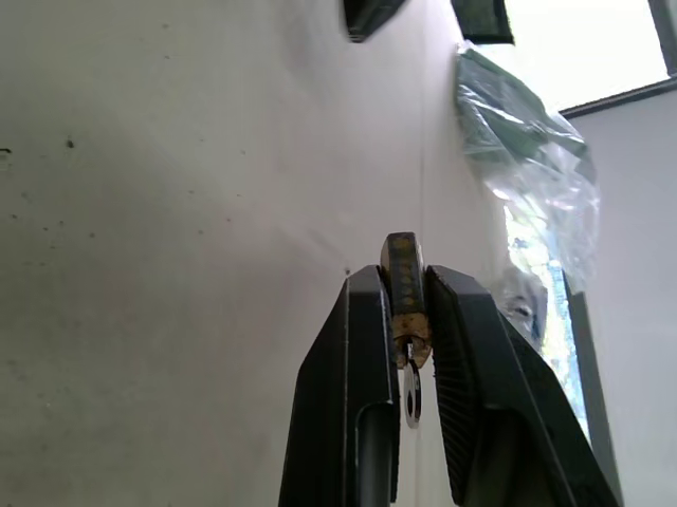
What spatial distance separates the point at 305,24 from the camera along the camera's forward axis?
20.8 cm

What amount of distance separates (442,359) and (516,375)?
0.015 metres

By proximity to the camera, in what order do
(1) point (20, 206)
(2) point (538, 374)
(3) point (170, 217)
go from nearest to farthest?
(2) point (538, 374), (1) point (20, 206), (3) point (170, 217)

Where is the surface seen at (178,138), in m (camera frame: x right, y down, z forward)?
(-0.048, -0.035, 0.128)

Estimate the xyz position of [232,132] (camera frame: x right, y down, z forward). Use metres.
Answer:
(-0.037, -0.044, 0.151)

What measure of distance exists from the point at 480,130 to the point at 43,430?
1.564ft

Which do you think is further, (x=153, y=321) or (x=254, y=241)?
(x=254, y=241)

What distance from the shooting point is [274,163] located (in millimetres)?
170

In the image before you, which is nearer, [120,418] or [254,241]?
[120,418]

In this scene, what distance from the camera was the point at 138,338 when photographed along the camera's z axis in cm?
10.2

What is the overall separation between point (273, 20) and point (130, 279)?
140 mm

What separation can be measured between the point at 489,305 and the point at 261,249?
9.3cm

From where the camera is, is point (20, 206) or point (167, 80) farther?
point (167, 80)

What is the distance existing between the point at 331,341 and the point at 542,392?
33 mm

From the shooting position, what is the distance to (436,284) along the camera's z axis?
0.280 ft

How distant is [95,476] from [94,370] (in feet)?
0.072

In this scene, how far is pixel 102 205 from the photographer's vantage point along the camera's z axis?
0.333 feet

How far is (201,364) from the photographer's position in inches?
4.57

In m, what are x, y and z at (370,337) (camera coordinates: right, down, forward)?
(0.006, 0.014, 0.068)

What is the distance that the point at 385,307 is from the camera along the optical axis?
0.076 metres

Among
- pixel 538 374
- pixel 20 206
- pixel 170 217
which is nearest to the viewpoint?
pixel 538 374

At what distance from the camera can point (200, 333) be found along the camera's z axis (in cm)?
11.8

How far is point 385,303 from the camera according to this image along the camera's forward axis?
0.078 m
